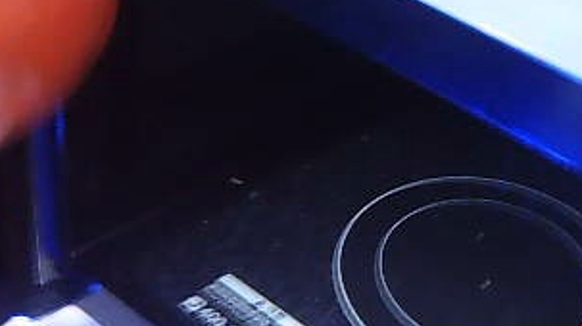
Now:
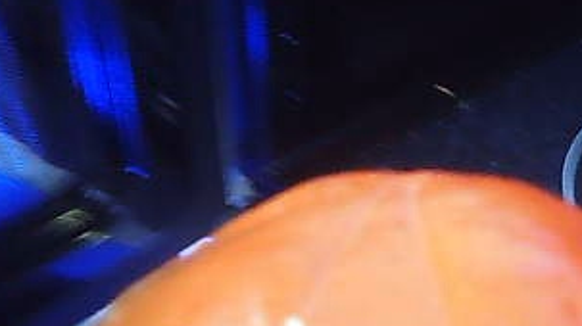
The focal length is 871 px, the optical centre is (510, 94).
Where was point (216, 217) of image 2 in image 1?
[24, 298]
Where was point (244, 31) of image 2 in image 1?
[56, 140]
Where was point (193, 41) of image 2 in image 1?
[10, 149]
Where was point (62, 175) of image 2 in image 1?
out of view
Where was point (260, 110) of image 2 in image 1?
[68, 204]
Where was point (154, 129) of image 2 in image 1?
out of view
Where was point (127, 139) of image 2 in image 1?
out of view
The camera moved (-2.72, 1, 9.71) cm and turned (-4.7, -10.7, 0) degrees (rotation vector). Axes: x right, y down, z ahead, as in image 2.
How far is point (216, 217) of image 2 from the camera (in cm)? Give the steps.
Match in image 1: (24, 298)
Lens distortion: small
Corrected for the turn = (24, 298) rotated by (4.7, 10.7, 0) degrees = (225, 211)
Disparity in x = 225 - 216 = 9 px, too small to triangulate
Depth by eye ≈ 35.3 cm
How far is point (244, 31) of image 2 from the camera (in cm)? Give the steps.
Match in image 1: (56, 140)
Lens distortion: small
Corrected for the turn = (56, 140) rotated by (4.7, 10.7, 0) degrees = (247, 68)
Disparity in y = 68 - 31 = 37 px
Pixels from centre = 68 - 94 = -26 px
Depth = (focal length × move down - pixels from centre × move ahead) / disparity = (871 × 1 - (-26) × 9.71) / 37 = (871 - (-252.46)) / 37 = 1123.46 / 37 = 30.4 cm
